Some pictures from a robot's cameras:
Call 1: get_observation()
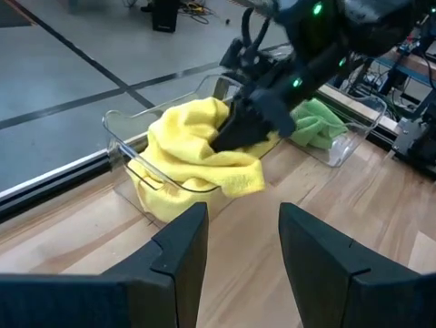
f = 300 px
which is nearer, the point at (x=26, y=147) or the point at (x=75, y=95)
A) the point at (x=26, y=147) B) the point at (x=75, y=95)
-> A)
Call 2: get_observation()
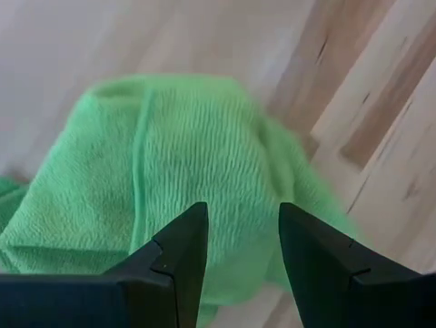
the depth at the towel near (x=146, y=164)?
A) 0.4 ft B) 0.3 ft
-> A)
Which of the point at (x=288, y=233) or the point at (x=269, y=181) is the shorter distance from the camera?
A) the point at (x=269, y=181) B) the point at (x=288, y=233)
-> B)
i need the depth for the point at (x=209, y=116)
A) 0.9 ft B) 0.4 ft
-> B)
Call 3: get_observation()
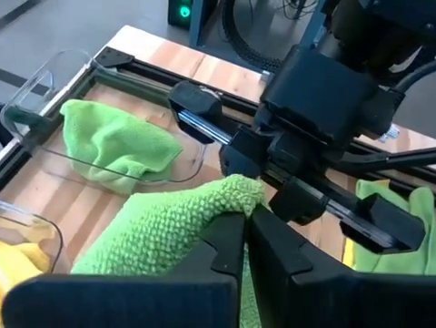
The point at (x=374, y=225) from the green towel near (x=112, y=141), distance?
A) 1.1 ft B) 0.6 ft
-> A)
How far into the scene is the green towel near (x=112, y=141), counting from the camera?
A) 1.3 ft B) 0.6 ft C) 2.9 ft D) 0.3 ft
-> A)
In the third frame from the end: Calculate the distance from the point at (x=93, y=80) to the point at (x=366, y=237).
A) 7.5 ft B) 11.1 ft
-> A)
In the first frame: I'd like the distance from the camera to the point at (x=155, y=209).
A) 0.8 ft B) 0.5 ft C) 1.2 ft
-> C)
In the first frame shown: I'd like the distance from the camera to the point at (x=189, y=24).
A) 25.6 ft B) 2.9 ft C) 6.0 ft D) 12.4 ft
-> D)
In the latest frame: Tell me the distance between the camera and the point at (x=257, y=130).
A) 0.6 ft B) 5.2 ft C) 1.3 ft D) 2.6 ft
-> A)
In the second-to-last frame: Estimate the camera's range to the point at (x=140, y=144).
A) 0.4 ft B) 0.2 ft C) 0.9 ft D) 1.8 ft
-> A)
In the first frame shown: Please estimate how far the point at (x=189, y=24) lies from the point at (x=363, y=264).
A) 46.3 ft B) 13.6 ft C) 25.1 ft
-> B)
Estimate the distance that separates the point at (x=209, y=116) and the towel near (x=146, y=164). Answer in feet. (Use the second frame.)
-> 0.1 ft
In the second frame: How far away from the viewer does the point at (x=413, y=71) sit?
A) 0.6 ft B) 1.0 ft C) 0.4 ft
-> A)
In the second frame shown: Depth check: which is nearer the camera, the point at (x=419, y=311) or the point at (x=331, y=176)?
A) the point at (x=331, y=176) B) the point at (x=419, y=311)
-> B)
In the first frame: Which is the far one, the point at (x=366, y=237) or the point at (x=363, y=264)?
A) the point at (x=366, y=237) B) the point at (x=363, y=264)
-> A)
